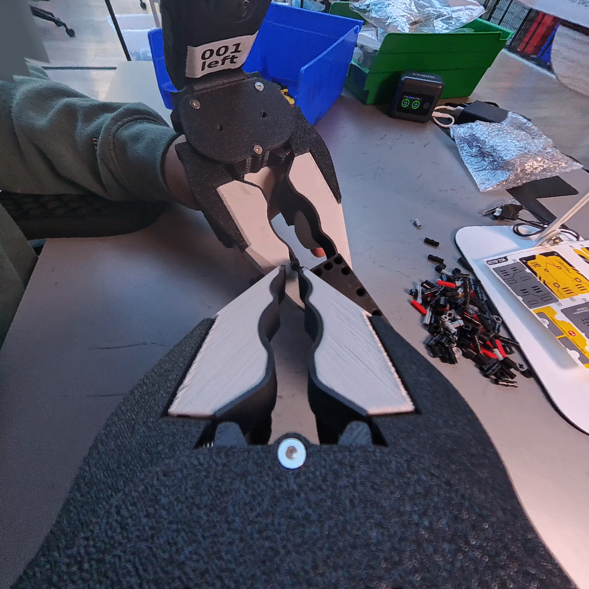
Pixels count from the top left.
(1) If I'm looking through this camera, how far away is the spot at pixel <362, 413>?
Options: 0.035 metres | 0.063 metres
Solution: 0.063 metres
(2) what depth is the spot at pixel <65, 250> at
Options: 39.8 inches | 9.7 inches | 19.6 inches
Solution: 9.7 inches
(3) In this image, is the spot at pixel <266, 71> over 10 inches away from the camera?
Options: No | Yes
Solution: Yes
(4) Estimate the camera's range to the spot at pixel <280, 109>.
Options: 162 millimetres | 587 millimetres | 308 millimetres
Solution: 162 millimetres
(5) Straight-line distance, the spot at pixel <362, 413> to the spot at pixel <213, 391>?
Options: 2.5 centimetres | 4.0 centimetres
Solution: 4.0 centimetres
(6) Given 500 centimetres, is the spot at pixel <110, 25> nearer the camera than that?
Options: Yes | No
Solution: Yes
